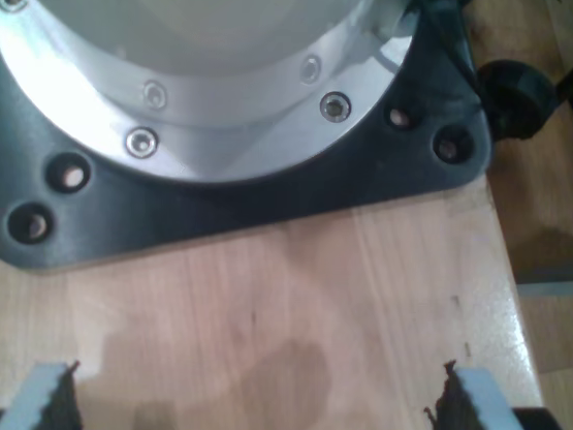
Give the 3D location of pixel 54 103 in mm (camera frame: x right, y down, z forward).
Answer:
(-62, -30, 169)

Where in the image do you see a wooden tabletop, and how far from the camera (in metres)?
(285,302), 0.183 metres

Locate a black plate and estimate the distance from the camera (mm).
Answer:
[255, 192], 183 mm

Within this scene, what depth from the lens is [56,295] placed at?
17.8 cm

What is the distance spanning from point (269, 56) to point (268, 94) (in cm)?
2.4

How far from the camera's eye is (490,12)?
3.356 feet

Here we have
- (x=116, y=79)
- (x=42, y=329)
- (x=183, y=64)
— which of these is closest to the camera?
(x=183, y=64)

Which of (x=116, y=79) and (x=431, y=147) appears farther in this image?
(x=431, y=147)

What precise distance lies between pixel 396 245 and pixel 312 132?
1.69 inches

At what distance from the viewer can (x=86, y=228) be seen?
0.177 metres

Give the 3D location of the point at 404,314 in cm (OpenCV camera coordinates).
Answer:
(3.4, 2.9, 18.5)

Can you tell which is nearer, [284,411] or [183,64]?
[183,64]

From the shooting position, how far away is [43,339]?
17.6cm

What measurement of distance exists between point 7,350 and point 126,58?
0.093 metres

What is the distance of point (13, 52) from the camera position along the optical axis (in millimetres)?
170

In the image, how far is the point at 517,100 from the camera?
0.613ft

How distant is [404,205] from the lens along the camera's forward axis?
19.0 cm

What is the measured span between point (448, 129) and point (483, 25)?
0.916 m

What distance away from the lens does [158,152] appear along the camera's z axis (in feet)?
0.559
